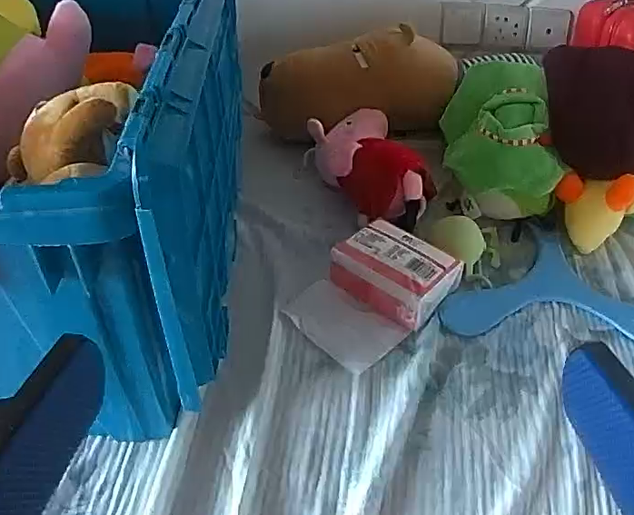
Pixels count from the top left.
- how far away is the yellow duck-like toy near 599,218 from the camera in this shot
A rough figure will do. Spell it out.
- sixty-two centimetres
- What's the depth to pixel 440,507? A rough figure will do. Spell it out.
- forty-two centimetres
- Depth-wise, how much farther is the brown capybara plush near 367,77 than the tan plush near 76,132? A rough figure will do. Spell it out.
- thirty-eight centimetres
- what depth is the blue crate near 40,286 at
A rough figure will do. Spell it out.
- thirty-one centimetres
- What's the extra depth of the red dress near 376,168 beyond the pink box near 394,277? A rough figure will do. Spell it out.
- ten centimetres
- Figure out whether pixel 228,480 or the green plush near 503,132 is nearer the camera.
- pixel 228,480
